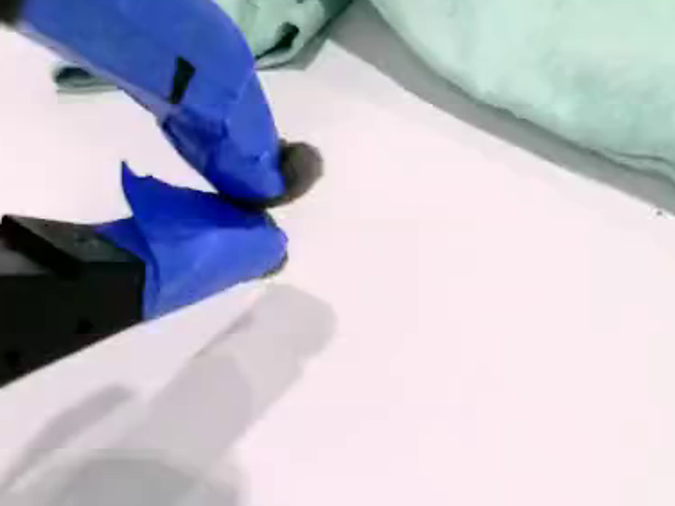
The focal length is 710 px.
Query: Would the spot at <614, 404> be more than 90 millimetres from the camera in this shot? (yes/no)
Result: yes
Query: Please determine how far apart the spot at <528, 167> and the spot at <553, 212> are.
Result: ~13 millimetres
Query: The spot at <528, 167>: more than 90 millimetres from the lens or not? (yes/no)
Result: yes
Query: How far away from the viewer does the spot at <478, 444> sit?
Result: ~122 millimetres
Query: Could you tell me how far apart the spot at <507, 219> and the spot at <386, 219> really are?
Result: ~25 millimetres
